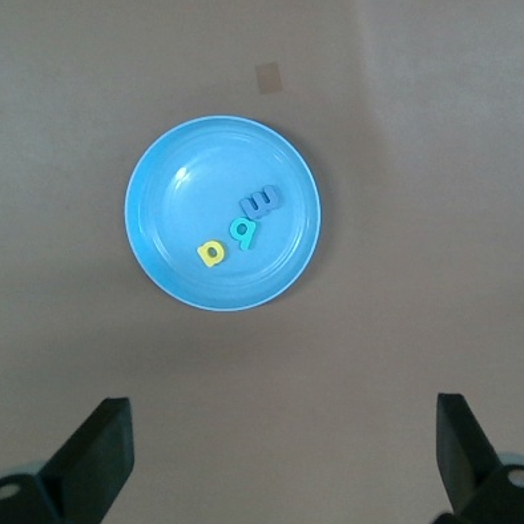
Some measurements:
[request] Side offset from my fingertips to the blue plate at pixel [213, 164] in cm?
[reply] Left by 10 cm
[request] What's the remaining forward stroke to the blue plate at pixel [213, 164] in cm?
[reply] Approximately 38 cm
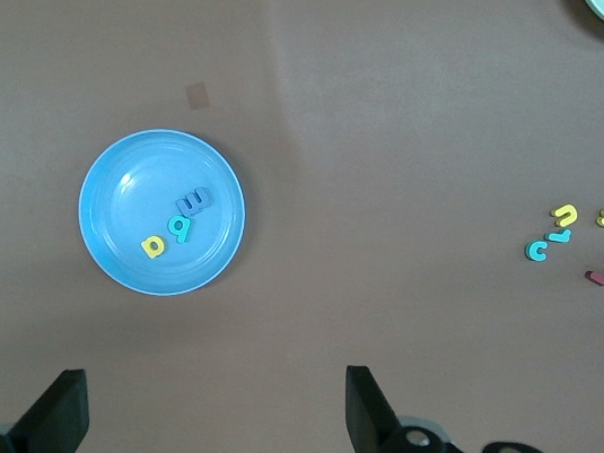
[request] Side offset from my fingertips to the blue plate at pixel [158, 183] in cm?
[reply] Left by 10 cm
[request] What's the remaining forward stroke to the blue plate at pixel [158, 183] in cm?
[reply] Approximately 38 cm
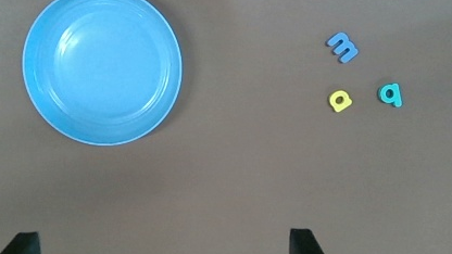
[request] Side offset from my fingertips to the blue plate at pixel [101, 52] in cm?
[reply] Left by 11 cm
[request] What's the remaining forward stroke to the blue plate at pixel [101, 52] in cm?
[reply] Approximately 38 cm
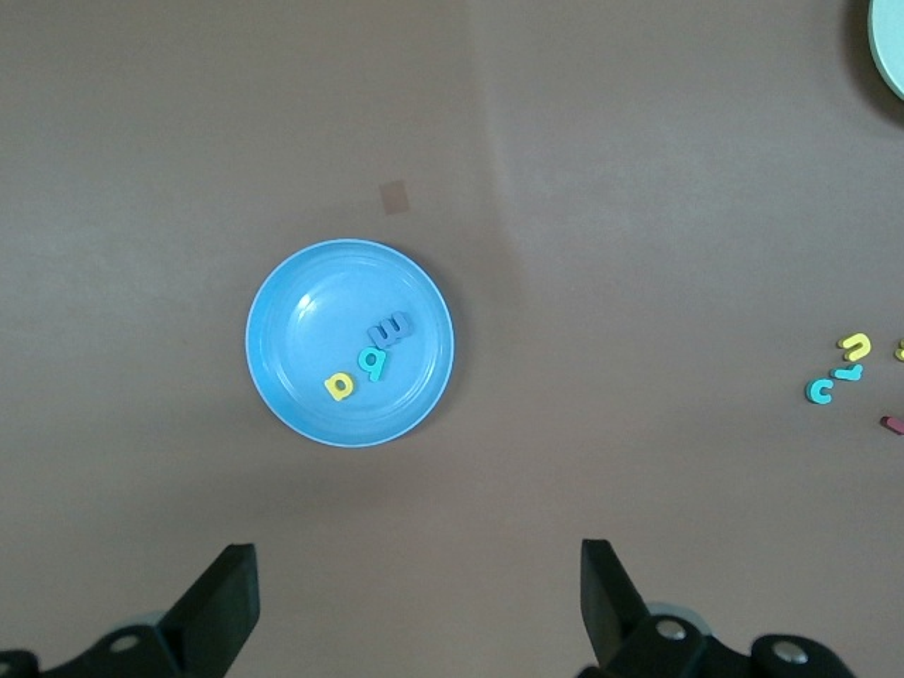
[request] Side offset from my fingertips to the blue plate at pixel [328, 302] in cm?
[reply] Left by 11 cm
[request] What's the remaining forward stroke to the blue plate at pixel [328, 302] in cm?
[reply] Approximately 38 cm
